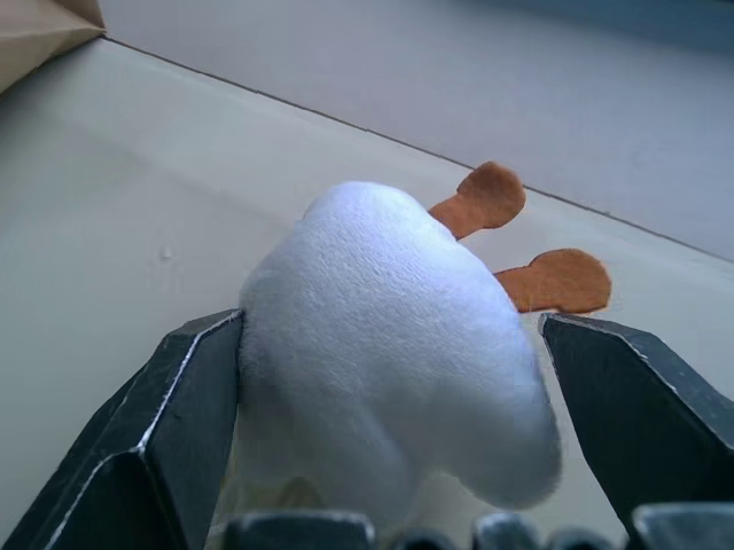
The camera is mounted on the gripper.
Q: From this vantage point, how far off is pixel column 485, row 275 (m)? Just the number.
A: 0.089
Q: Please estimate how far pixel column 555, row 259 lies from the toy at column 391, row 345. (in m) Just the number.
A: 0.059
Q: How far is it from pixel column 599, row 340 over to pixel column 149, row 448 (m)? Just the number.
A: 0.075
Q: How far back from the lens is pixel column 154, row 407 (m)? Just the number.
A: 0.061
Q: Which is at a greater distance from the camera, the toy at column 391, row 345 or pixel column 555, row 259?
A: pixel column 555, row 259
